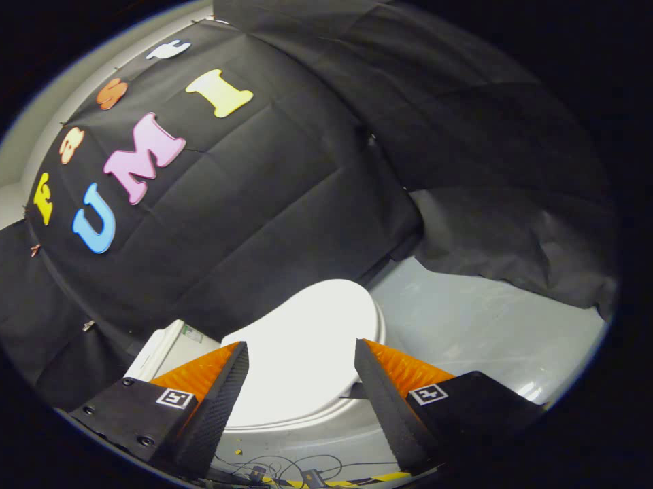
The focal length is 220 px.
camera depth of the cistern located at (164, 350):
37.3cm.
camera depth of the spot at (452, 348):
52.2cm.
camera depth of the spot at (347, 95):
61.5cm.
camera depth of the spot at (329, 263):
84.1cm.
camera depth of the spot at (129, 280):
71.3cm.
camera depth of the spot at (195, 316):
82.5cm.
